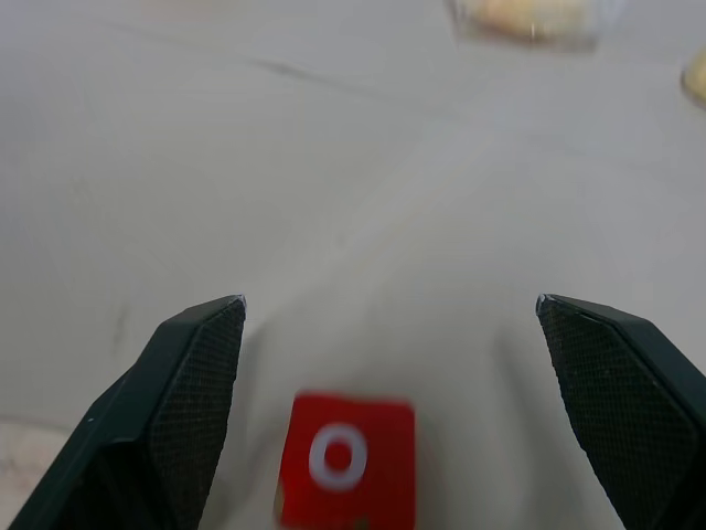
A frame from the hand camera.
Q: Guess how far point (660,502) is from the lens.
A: The camera is 6.3 cm from point (660,502).
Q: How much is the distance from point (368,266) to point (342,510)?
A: Somewhere around 7.4 cm.
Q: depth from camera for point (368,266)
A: About 14.3 cm from the camera.
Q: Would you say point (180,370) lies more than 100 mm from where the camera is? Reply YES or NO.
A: NO
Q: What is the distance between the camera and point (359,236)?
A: Around 15.2 cm.
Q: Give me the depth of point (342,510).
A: 8.8 cm, roughly.
